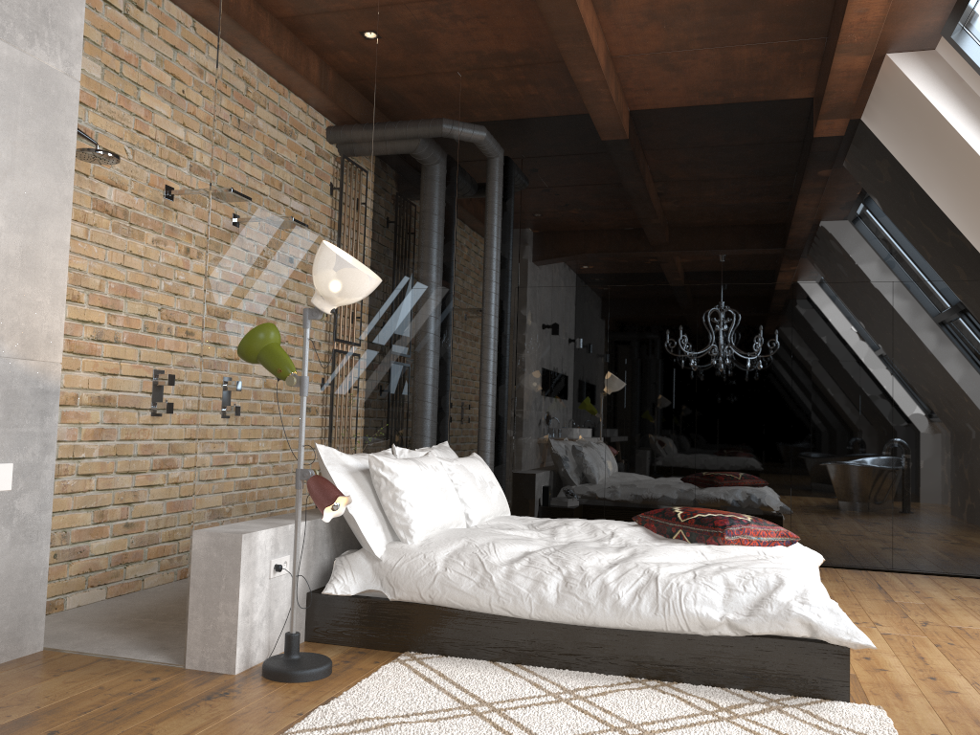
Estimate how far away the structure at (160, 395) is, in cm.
449.8
